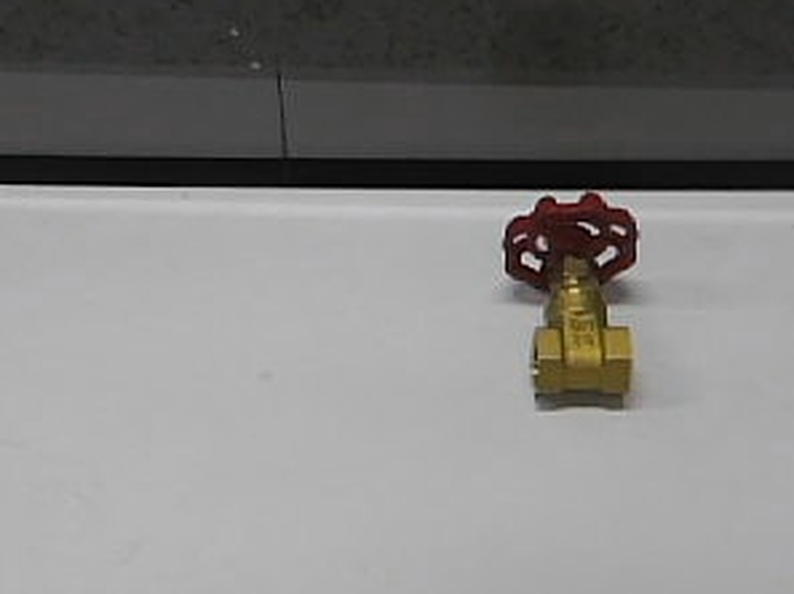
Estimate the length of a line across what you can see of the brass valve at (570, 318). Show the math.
Actual size ≈ 7.2 cm
Edges: (570, 204), (570, 394)
Apparent size = 394 - 204 = 190 px
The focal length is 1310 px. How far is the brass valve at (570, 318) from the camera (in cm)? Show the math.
Distance = focal length × actual size / apparent size = 1310 × 7.2 / 190 = 49.6 cm
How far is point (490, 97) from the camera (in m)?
0.53
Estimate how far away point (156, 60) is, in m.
0.52
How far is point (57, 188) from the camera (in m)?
0.55
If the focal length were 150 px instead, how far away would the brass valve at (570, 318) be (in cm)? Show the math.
Distance = focal length × actual size / apparent size = 150 × 7.2 / 190 = 5.7 cm
